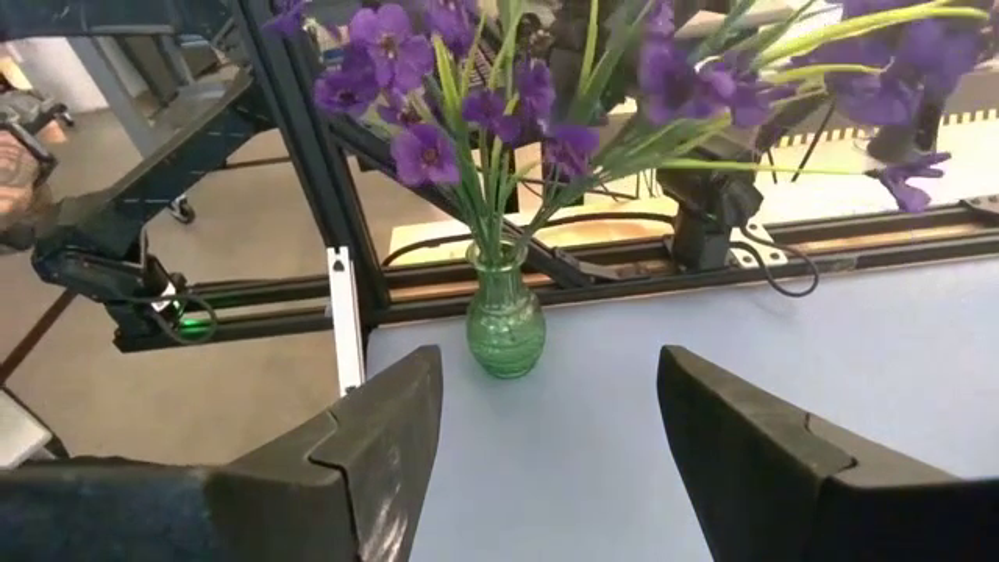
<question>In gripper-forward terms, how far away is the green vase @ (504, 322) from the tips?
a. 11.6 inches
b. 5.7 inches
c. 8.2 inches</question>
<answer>a. 11.6 inches</answer>
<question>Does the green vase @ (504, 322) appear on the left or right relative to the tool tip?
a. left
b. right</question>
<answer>a. left</answer>
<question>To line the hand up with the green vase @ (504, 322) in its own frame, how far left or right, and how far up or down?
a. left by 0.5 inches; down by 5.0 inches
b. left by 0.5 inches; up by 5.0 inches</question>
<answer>a. left by 0.5 inches; down by 5.0 inches</answer>
